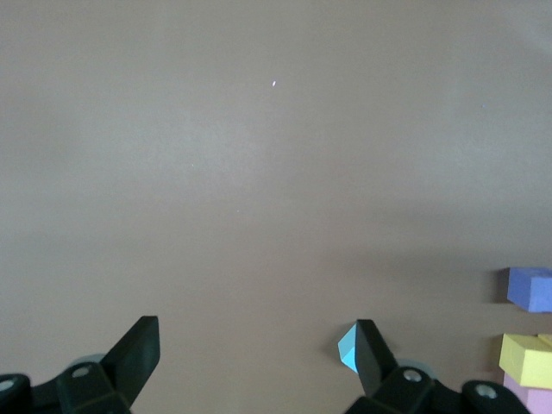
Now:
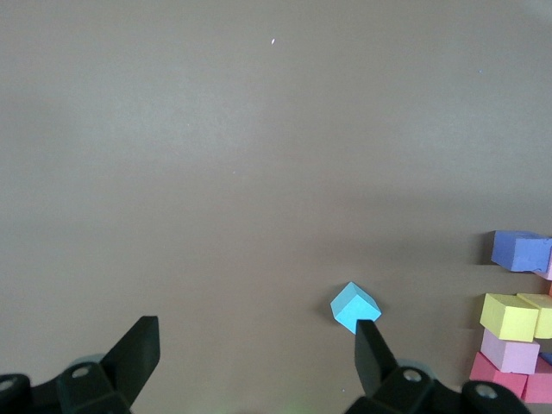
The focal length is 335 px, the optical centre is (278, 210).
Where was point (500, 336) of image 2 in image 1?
[521, 382]
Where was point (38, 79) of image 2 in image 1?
[53, 126]
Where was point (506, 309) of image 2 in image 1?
[526, 352]
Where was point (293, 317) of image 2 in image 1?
[300, 358]
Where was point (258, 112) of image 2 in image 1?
[260, 152]
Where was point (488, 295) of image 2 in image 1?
[506, 336]
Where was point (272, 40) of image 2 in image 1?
[274, 83]
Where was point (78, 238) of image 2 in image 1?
[86, 276]
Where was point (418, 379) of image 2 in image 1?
on the gripper
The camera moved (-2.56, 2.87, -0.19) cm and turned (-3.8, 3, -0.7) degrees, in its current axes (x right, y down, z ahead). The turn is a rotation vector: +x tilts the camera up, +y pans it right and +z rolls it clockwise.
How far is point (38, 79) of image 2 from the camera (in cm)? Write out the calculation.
In image 1: (53, 126)
Lens distortion: small
With the camera's turn undone = (53, 126) rotated by (3.8, -3, 0.7) degrees = (23, 95)
Shift in y = 95 - 79 = 16 px
Pixels from centre = 95 - 210 = -115 px
Depth = (focal length * move down - pixels from centre * move ahead) / shift = (335 * 2.87 - (-115) * (-0.19)) / 16 = (961.45 - 21.85) / 16 = 939.6 / 16 = 58.7 cm
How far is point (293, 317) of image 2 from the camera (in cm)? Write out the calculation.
In image 1: (300, 358)
Lens distortion: small
With the camera's turn undone = (300, 358) rotated by (3.8, -3, 0.7) degrees = (280, 332)
Shift in y = 332 - 317 = 15 px
Pixels from centre = 332 - 210 = 122 px
Depth = (focal length * move down - pixels from centre * move ahead) / shift = (335 * 2.87 - 122 * (-0.19)) / 15 = (961.45 - (-23.18)) / 15 = 984.63 / 15 = 65.6 cm
